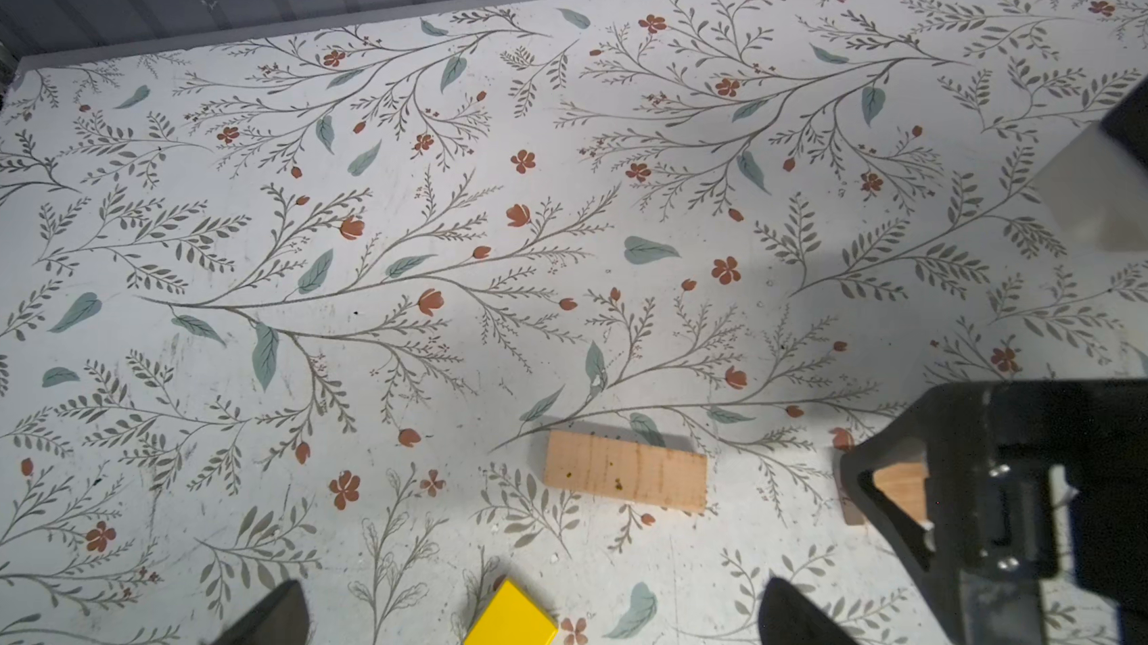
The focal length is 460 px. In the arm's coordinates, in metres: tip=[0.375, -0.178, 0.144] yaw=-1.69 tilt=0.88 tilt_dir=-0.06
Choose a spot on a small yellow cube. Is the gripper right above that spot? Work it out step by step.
Small yellow cube: pixel (511, 637)
Going straight down, the gripper lands at: (548, 581)
Gap right in the image ~ -0.016 m
Gap up in the image ~ -0.020 m
Image right, in the arm's axes = (cos(yaw), sin(yaw)) = (cos(-1.69), sin(-1.69)) = (-0.119, -0.993)
Image up, in the arm's axes = (-sin(yaw), cos(yaw)) = (0.993, -0.119)
Move = gap right * image right + gap up * image up = -0.016 * (-0.119, -0.993) + (-0.020) * (0.993, -0.119) = (-0.018, 0.018) m
Goal = tip + move = (0.375, -0.178) + (-0.018, 0.018) = (0.357, -0.160) m
Length of the move = sqrt((-0.018)**2 + 0.018**2) = 0.025 m
Lined up (within 0.02 m)? 0.025 >= 0.02, so no
